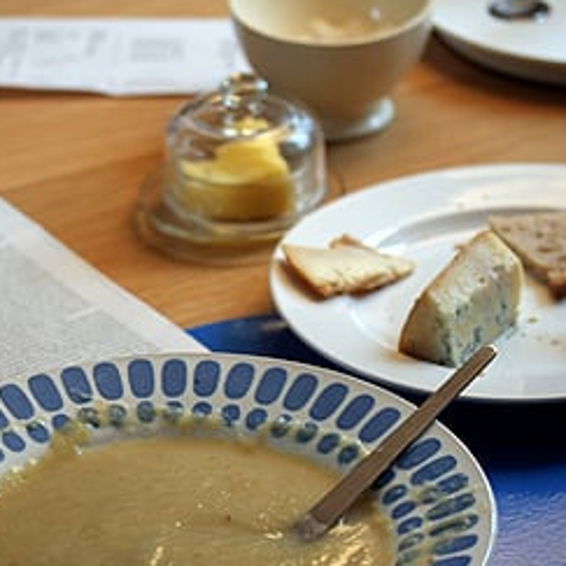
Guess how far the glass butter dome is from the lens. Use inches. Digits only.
45.8
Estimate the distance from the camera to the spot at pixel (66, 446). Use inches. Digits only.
37.4
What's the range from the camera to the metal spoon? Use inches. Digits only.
36.1
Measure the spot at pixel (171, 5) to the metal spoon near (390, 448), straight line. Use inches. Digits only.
22.7
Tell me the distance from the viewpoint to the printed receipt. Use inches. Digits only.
53.8
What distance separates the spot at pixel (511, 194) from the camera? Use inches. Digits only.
45.5
